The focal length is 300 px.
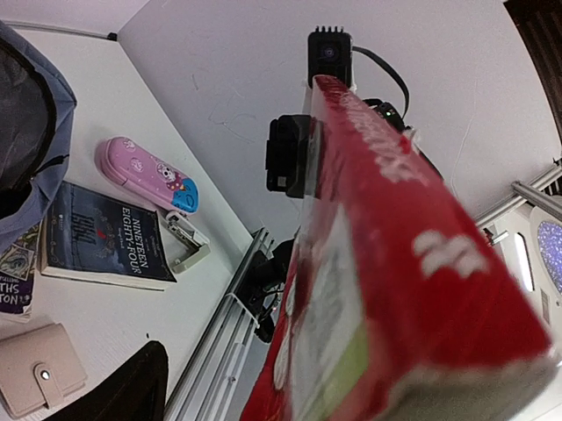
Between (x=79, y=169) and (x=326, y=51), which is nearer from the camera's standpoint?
(x=326, y=51)

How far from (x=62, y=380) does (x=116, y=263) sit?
18.2 centimetres

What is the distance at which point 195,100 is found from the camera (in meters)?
0.764

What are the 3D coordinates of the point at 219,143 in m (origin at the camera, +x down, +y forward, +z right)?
(-0.167, 0.791, -0.145)

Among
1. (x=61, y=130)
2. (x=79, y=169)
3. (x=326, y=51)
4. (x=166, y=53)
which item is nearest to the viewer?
(x=326, y=51)

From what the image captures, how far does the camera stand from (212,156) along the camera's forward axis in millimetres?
807

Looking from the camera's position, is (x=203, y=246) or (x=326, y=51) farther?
(x=203, y=246)

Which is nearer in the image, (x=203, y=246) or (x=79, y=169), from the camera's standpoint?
(x=79, y=169)

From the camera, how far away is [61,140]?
1.012ft

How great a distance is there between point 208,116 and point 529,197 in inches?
36.92

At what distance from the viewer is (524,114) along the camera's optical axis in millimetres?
599

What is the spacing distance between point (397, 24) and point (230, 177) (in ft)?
1.983

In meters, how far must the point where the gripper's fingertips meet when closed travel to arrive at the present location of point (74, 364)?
0.297

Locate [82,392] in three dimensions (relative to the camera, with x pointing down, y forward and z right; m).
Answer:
(0.214, 0.246, -0.218)

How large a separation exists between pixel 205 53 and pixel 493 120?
2.613 feet

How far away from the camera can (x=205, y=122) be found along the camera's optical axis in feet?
2.556

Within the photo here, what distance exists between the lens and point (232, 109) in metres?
0.757

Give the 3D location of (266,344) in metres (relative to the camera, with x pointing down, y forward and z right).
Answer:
(0.300, 0.597, -0.015)

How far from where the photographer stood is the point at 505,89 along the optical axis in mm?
592

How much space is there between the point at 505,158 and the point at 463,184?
0.514 ft

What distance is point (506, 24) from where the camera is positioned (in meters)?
0.530

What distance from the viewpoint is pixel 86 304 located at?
0.319m

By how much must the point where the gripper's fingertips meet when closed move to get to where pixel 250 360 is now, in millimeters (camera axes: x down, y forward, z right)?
(250, 430, -44)

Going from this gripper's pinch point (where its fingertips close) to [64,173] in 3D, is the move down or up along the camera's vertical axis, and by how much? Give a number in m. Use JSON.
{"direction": "up", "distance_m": 0.093}

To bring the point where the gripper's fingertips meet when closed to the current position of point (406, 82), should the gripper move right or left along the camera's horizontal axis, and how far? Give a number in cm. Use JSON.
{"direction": "right", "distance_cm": 32.9}

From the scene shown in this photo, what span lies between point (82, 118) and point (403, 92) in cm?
71.2

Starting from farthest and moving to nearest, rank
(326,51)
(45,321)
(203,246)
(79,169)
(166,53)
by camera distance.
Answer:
(166,53), (203,246), (79,169), (45,321), (326,51)
